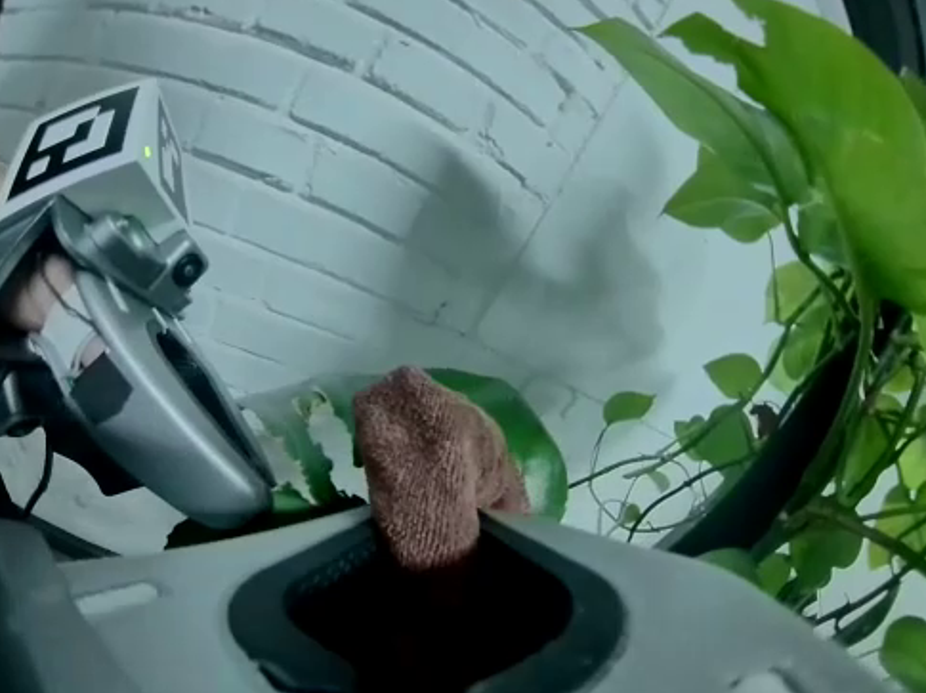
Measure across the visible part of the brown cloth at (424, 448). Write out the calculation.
Real size ≈ 6.4 cm
Edge pixels: (388, 375), (472, 544)
Size in pixels = √((472 - 388)² + (544 - 375)²) = 189 px
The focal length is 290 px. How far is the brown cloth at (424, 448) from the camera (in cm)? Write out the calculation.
Depth = focal length × real size / size in pixels = 290 × 6.4 / 189 = 9.8 cm
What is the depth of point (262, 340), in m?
0.308
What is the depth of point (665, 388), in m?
0.531
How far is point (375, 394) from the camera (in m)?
0.104
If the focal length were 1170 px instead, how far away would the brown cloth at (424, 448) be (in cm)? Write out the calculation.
Depth = focal length × real size / size in pixels = 1170 × 6.4 / 189 = 39.6 cm
